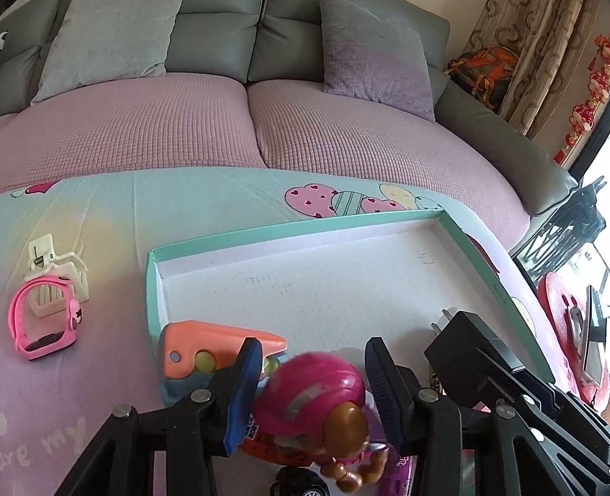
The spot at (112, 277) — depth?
6.4 in or so.
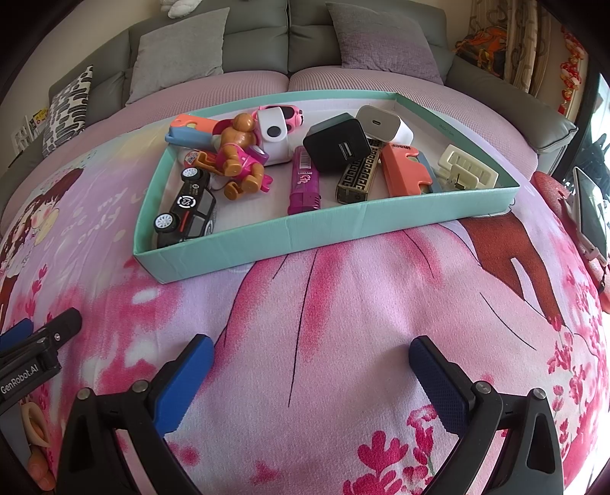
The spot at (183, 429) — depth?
3.1 in or so.
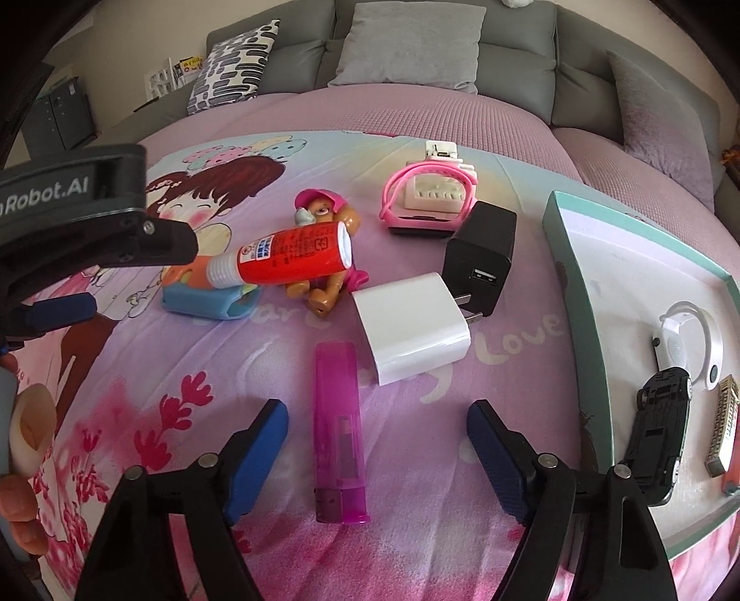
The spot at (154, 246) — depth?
2.9 in or so.
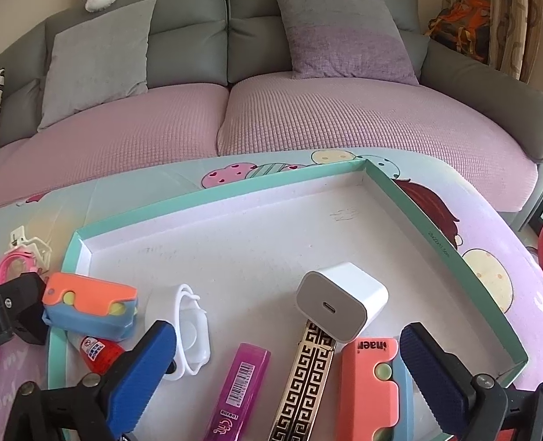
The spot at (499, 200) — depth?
18.6 in or so.
